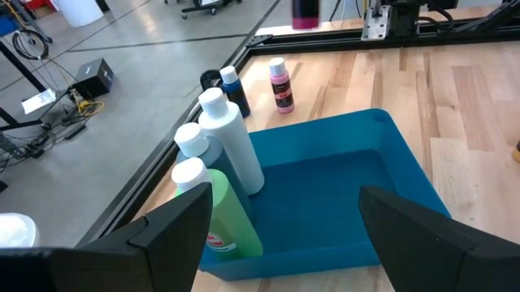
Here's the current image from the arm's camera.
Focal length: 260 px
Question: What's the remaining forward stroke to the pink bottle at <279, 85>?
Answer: around 37.6 cm

